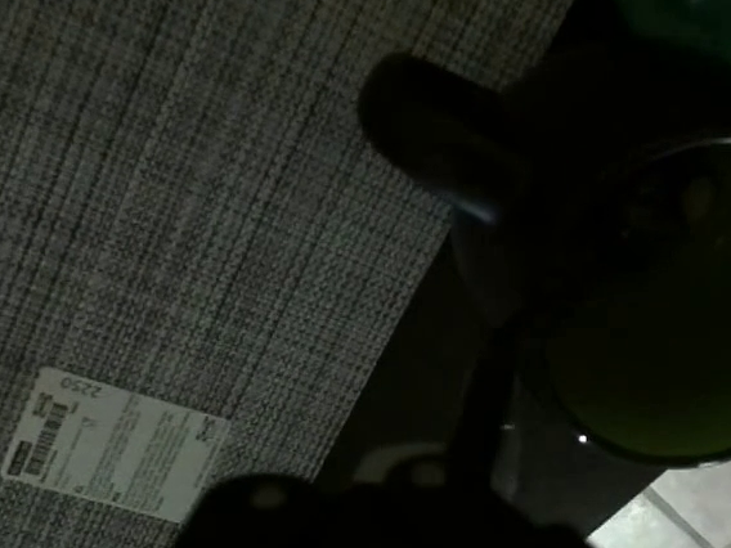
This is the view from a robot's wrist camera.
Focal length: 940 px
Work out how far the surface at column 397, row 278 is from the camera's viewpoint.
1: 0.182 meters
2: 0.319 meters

2

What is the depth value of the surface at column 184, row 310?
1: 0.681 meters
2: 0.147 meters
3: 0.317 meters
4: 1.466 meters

3

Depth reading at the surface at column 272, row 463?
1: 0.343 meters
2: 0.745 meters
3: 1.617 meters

1

